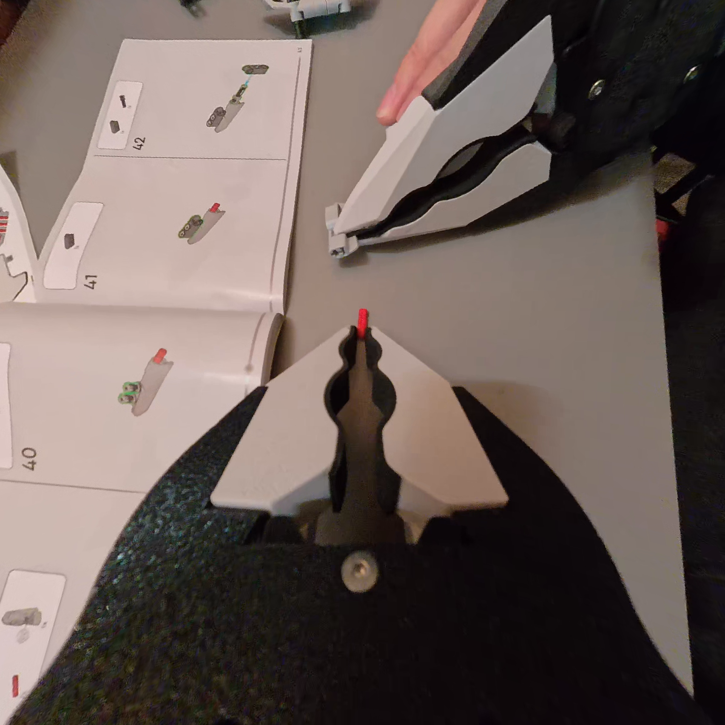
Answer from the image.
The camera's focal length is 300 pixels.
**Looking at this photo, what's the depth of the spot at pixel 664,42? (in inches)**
Somewhere near 4.2 inches.

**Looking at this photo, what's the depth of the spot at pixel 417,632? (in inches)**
Somewhere near 1.7 inches.

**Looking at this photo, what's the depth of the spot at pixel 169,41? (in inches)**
Somewhere near 8.1 inches.

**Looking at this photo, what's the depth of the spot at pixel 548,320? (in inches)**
Somewhere near 6.1 inches.

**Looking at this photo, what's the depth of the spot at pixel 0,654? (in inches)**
Somewhere near 4.7 inches.

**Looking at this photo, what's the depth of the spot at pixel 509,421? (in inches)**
Somewhere near 5.6 inches.

